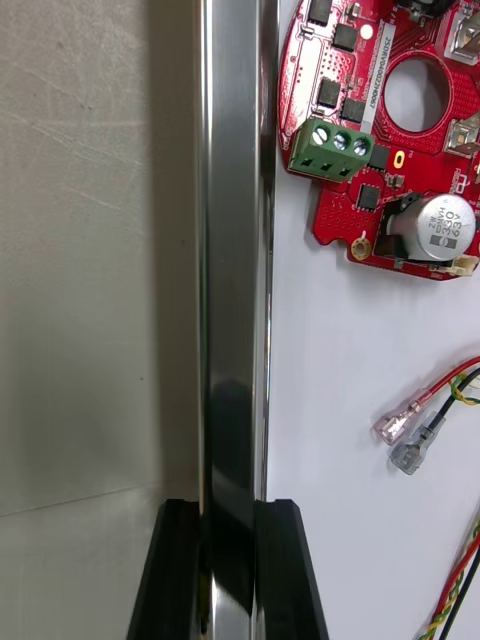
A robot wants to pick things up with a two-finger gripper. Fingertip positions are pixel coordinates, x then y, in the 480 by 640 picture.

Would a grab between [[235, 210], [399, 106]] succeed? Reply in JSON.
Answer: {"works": true}

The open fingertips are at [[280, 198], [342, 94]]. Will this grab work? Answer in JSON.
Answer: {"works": true}

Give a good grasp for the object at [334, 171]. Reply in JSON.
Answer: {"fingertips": [[304, 215], [339, 90]]}

